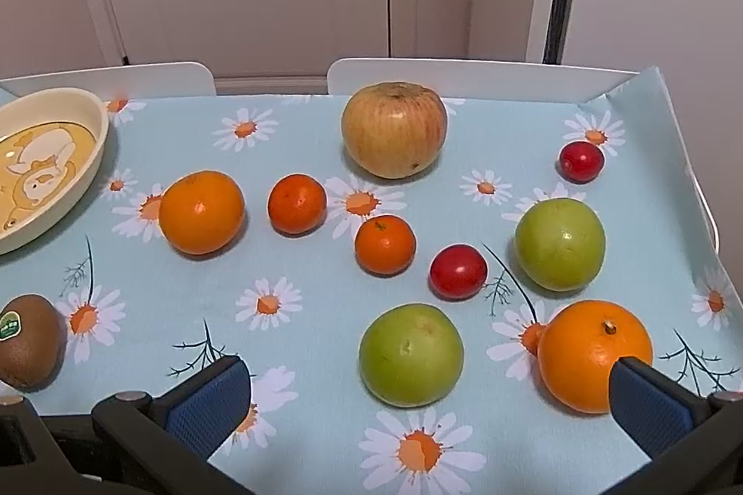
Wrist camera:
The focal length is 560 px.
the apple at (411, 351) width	52 millimetres
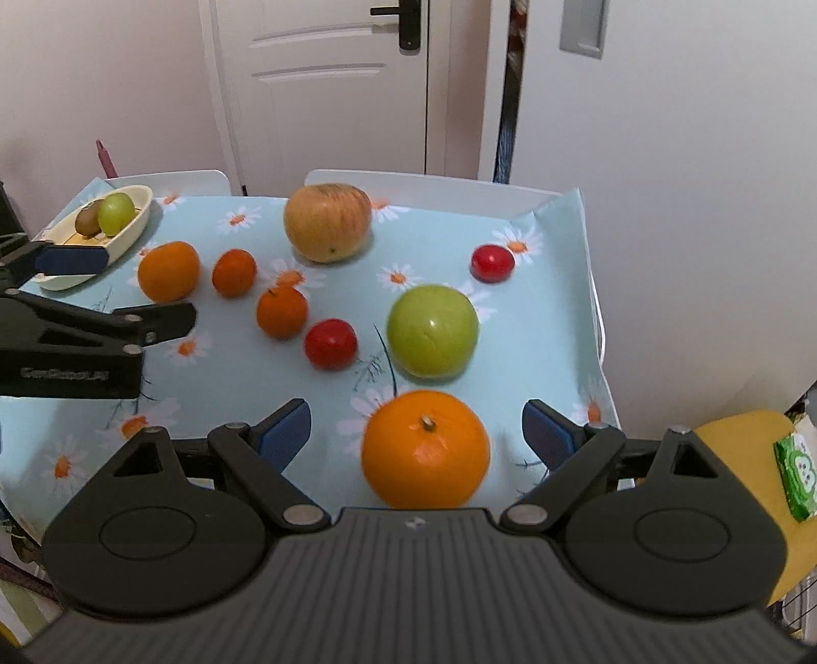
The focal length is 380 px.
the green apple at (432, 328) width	53 millimetres
